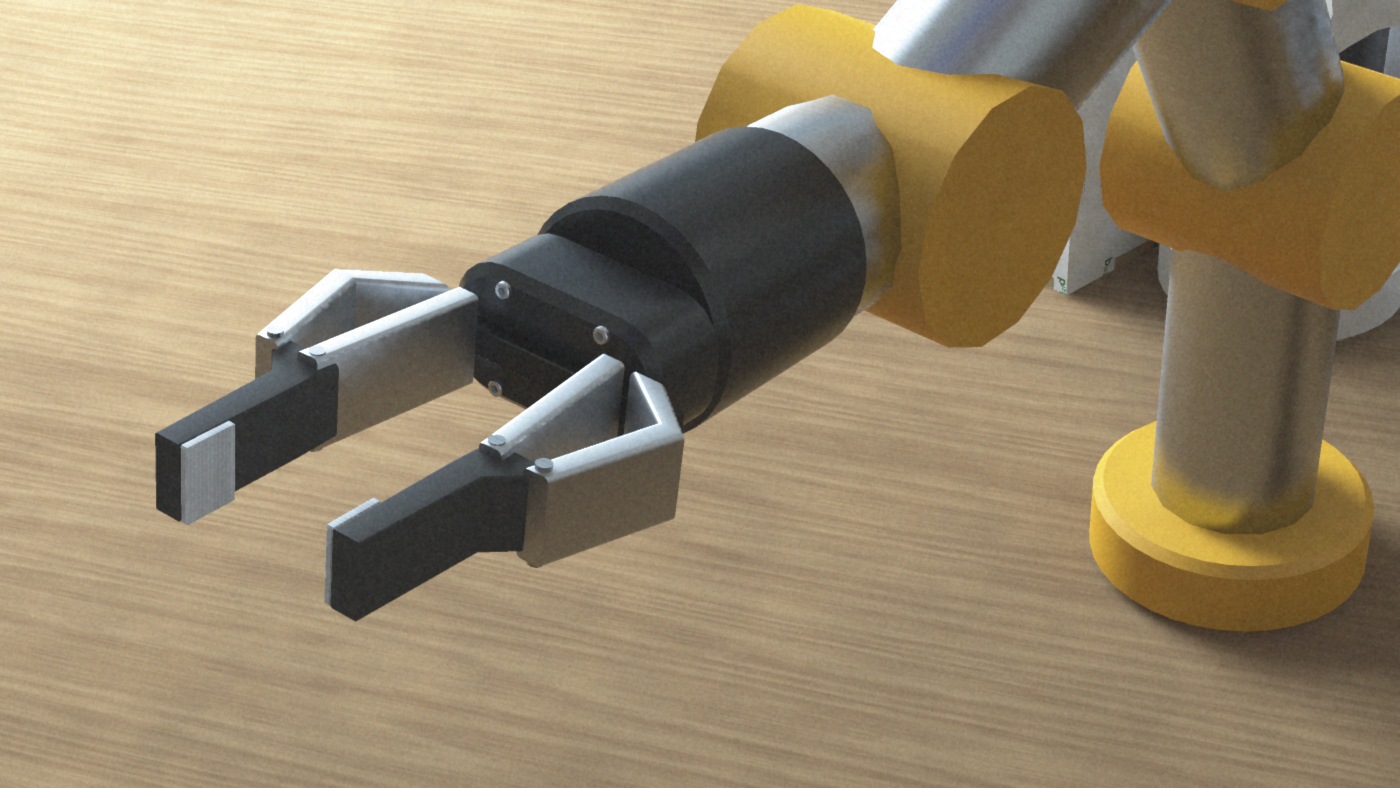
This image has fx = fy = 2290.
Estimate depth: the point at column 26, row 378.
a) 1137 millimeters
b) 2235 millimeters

a) 1137 millimeters

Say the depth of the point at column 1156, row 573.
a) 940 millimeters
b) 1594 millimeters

a) 940 millimeters

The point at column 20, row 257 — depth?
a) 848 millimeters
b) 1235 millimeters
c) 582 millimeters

b) 1235 millimeters

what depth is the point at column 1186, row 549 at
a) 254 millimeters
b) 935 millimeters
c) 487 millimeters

b) 935 millimeters

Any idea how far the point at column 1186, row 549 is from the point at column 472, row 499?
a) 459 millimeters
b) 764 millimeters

a) 459 millimeters

